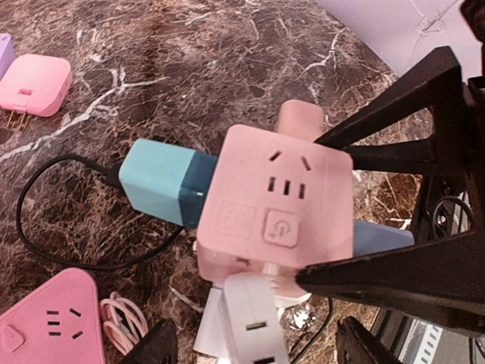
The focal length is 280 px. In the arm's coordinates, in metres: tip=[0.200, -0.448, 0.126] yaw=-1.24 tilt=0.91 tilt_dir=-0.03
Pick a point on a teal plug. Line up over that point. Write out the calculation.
Teal plug: pixel (166, 178)
Spot straight below the gripper: (260, 334)
Error right in the picture ≈ -0.037 m
Error up in the picture ≈ 0.064 m
Picture right, in the arm's axes = (cos(yaw), sin(yaw)) = (cos(-1.24), sin(-1.24)) = (0.325, -0.946)
Picture up, in the arm's axes = (-sin(yaw), cos(yaw)) = (0.946, 0.325)
Move = error right · picture right + error up · picture up = -0.037 · (0.325, -0.946) + 0.064 · (0.946, 0.325) = (0.049, 0.056) m
New position = tip + move = (0.200, -0.448) + (0.049, 0.056) = (0.249, -0.392) m
Distance to move = √(0.049² + 0.056²) = 0.074 m
Lined up to begin with (within 0.02 m)? 0.074 ≥ 0.02, so no
